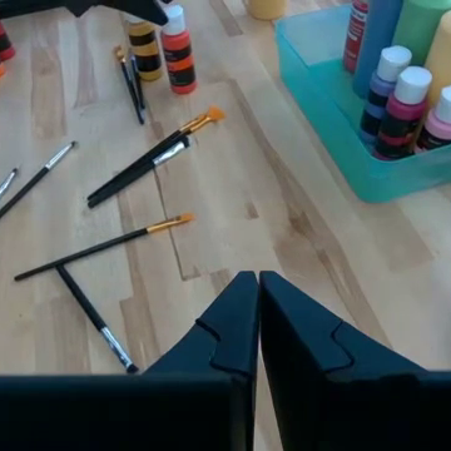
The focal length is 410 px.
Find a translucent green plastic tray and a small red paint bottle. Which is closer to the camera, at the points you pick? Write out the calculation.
Translucent green plastic tray: at (311, 33), depth ≈ 49.2 cm
Small red paint bottle: at (406, 105), depth ≈ 35.8 cm
Comparison: 35.8 < 49.2
Closer to the camera: small red paint bottle
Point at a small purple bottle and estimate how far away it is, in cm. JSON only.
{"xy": [395, 57], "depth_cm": 36.7}
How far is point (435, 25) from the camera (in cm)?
35.3
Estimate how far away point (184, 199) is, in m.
0.411
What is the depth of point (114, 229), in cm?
39.6
